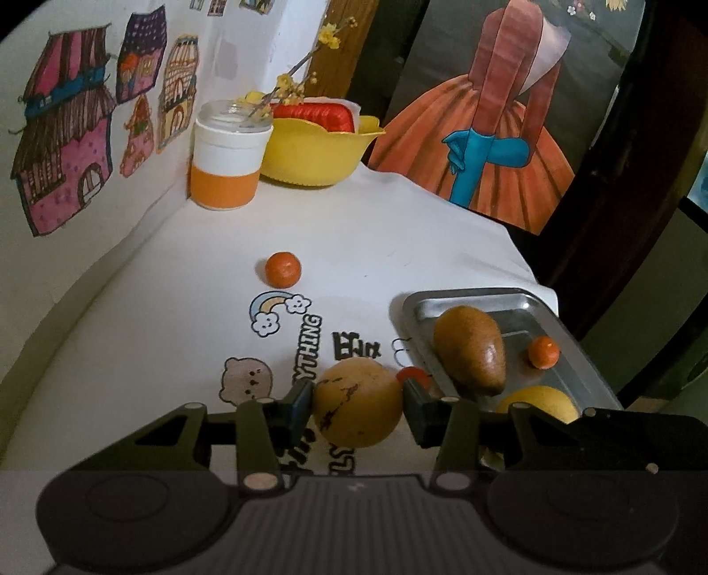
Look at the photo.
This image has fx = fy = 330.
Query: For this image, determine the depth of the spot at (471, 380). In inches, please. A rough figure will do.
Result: The camera is 9in from the spot at (471, 380).
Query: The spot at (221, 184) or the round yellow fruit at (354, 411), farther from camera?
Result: The more distant is the spot at (221, 184).
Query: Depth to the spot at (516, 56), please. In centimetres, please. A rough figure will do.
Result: The spot at (516, 56) sits about 56cm away.
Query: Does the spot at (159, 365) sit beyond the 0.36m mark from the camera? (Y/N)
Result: N
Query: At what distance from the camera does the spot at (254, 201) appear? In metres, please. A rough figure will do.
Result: About 0.36m.
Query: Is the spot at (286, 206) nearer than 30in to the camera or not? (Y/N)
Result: Y
